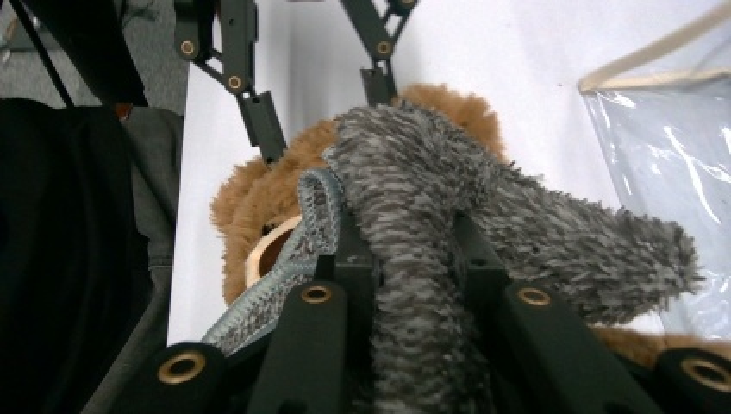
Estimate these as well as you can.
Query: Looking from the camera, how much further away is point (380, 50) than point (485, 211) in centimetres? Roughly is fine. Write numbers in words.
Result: seven centimetres
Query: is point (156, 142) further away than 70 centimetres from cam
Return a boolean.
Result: false
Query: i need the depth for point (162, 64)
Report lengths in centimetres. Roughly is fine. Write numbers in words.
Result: one hundred eleven centimetres
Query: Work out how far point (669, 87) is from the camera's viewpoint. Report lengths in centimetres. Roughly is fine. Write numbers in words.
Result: twenty-nine centimetres
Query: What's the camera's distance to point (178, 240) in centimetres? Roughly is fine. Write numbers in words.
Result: twenty-three centimetres
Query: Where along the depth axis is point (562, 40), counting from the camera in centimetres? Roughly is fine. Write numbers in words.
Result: thirty centimetres
